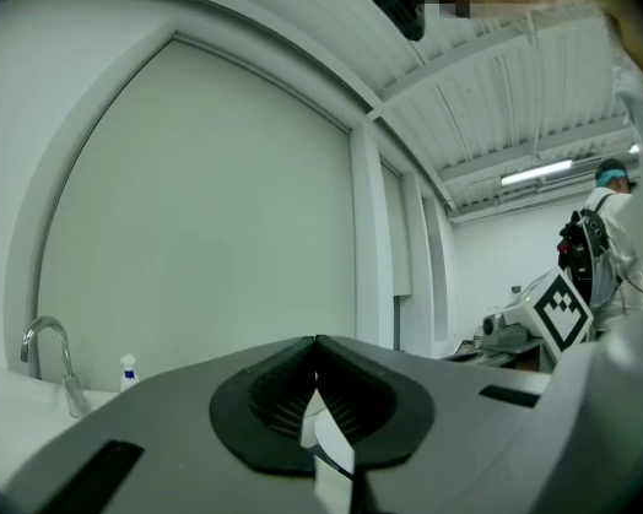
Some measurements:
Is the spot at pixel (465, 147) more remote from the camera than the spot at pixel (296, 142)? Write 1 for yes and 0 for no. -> 1
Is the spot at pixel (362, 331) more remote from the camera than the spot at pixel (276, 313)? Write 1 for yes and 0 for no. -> 1
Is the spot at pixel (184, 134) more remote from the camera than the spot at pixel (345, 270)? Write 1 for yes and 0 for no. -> 0
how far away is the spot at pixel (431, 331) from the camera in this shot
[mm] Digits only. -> 1545
